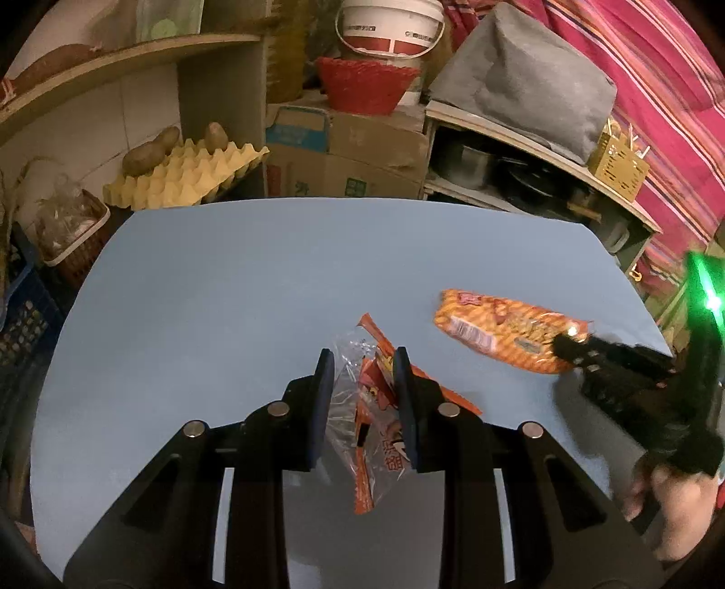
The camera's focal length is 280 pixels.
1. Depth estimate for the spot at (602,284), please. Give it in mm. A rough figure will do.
267 mm
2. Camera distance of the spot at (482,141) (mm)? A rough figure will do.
633 mm
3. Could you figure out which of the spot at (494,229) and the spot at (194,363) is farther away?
The spot at (494,229)
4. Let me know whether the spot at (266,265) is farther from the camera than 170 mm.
Yes
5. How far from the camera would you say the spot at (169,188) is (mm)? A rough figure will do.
383 mm
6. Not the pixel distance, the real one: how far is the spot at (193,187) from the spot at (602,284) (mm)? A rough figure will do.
638 mm
